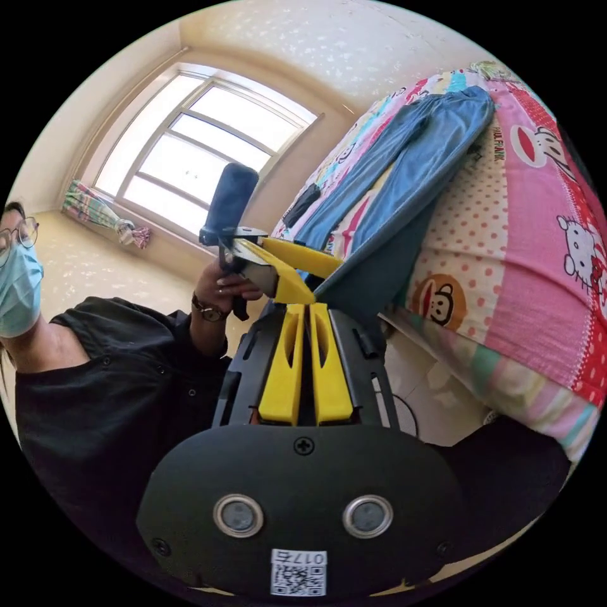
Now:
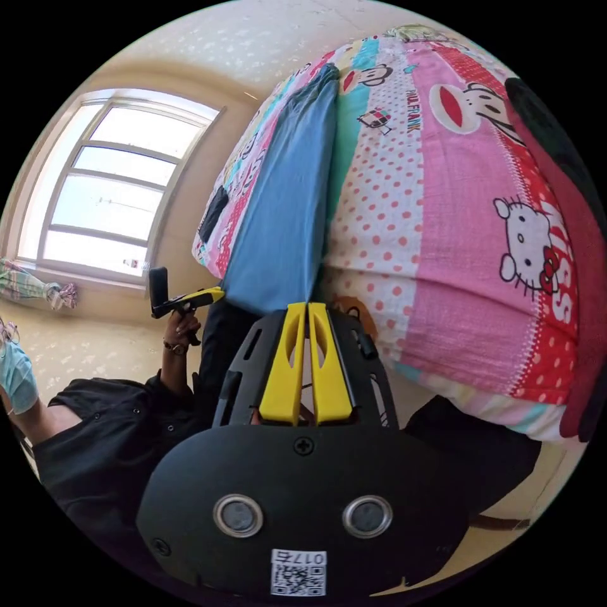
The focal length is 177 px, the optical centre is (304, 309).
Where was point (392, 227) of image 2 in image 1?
[484, 225]
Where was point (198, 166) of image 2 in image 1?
[291, 163]
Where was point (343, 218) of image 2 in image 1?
[442, 214]
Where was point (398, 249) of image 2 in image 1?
[489, 240]
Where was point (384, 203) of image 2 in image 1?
[478, 207]
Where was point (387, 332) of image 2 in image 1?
[476, 310]
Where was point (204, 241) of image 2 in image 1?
[288, 226]
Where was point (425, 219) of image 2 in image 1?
[509, 221]
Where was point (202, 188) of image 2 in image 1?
[293, 182]
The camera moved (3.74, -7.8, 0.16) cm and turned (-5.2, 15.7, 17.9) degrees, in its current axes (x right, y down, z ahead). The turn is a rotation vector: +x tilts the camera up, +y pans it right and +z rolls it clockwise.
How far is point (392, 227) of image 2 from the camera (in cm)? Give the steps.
Same point in image 1: (484, 225)
Lens distortion: too large to triangulate
Depth by eye ≈ 15.0 cm
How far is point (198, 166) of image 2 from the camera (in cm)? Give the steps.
Same point in image 1: (291, 163)
Lens distortion: too large to triangulate
Depth by eye ≈ 99.4 cm
